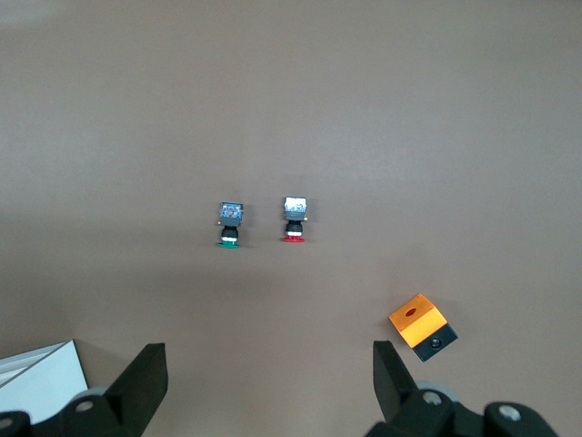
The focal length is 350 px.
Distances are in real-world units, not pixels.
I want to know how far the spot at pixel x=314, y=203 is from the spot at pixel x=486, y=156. It comes to 31.0 centimetres.
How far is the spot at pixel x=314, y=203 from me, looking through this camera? Approximately 62.3 centimetres.
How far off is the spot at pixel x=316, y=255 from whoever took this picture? Somewhere near 63.1 centimetres.
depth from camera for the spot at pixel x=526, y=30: I'd say 58.4 centimetres.
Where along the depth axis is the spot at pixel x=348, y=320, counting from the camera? 64.1 centimetres, roughly.
